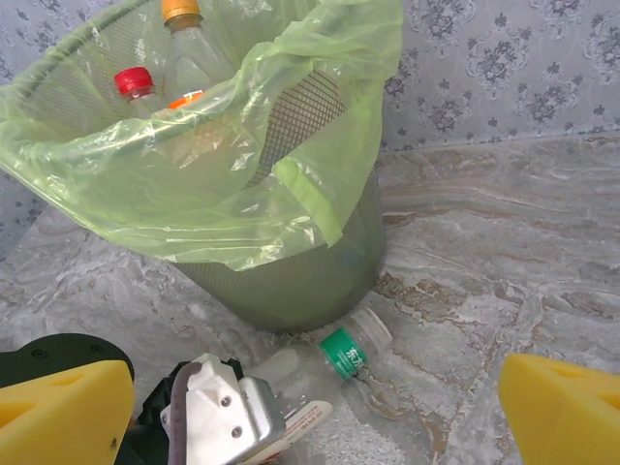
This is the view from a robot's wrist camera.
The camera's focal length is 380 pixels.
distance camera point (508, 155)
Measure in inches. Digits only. 18.4
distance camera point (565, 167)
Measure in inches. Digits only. 17.0
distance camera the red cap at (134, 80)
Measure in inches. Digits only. 13.4
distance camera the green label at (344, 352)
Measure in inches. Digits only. 12.7
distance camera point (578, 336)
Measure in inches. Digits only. 12.7
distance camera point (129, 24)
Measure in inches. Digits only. 13.5
